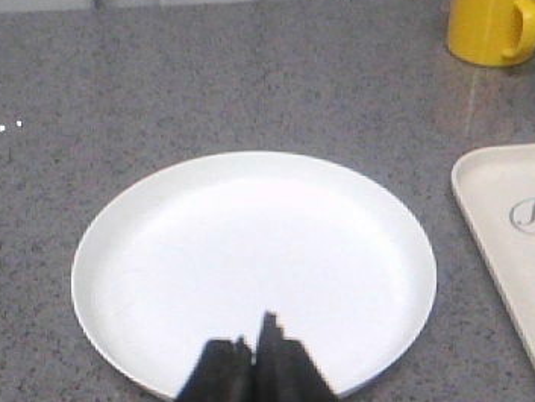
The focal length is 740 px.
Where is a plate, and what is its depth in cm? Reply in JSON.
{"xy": [223, 240], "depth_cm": 42.4}
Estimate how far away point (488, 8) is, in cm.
53.3
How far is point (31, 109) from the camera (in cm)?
53.5
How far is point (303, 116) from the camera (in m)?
0.524
